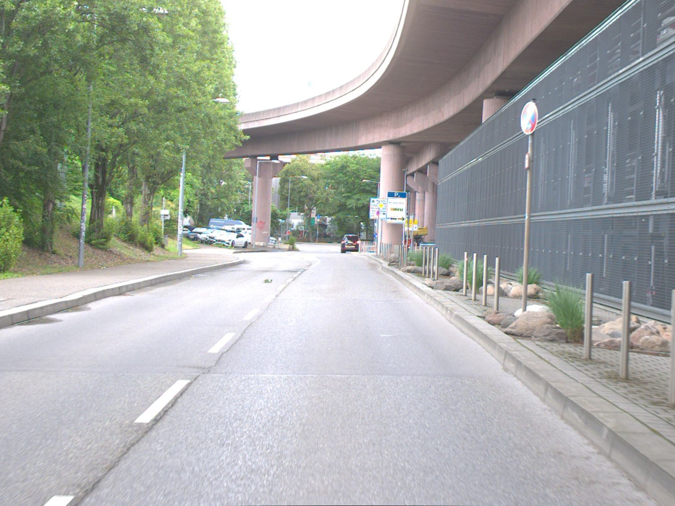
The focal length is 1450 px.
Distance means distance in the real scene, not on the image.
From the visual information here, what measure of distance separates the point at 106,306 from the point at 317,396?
44.2ft

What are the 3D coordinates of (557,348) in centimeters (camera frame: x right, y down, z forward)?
(252, 108, 1650)

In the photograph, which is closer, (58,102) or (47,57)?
(47,57)

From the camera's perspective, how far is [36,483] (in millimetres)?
8460

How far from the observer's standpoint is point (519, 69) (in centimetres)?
5946

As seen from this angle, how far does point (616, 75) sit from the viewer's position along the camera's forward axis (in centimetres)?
3024

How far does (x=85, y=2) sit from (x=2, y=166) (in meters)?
6.07

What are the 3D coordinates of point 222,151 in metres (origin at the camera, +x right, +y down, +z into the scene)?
(-6.16, -5.44, 77.70)

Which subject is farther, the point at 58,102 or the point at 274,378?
the point at 58,102

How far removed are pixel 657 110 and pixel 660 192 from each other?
1.55 m

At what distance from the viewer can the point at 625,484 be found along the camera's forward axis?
870 centimetres

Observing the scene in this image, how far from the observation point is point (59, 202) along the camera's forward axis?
4985cm

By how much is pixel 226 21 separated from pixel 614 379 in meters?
58.4

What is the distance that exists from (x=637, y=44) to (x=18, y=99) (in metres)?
16.2

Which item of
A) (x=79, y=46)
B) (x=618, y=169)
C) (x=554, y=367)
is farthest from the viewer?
(x=79, y=46)

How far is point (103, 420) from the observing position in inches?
440

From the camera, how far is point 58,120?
40.7 metres

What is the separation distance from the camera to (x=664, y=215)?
977 inches

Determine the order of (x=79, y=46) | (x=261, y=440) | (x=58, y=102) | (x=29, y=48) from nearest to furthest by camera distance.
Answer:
(x=261, y=440), (x=29, y=48), (x=79, y=46), (x=58, y=102)

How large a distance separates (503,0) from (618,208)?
28.8m

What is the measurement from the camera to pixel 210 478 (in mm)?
8729

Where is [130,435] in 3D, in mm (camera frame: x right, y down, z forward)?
(-1501, 1315, 10491)

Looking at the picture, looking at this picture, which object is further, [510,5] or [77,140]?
[510,5]
